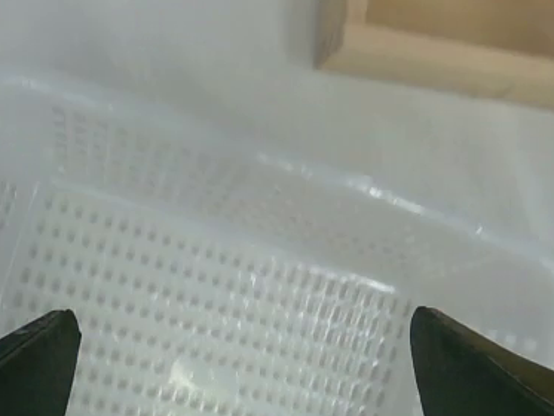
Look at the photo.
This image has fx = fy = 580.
Q1. How far is the spot at (288, 91) located from the spot at (299, 3), in m? Digits only.
A1. 0.061

Q2. how far apart the spot at (244, 407) and the spot at (484, 12)
Measure in m. Digits only.
A2. 0.327

Q3. Locate a perforated basket and estimate the distance from the camera (m).
A3. (245, 174), 0.296 meters

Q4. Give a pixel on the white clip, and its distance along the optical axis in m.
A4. Not in frame.

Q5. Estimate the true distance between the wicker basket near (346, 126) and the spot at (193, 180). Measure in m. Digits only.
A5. Wicker basket not found.

